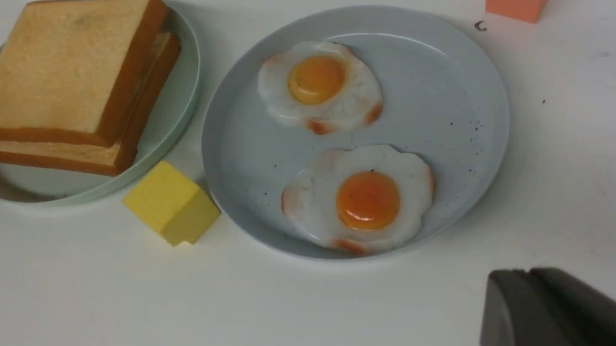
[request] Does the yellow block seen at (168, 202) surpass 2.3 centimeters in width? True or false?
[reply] True
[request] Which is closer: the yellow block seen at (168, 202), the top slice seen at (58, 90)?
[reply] The yellow block
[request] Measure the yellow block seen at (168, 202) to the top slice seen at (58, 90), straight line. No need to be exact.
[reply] Roughly 12 centimeters
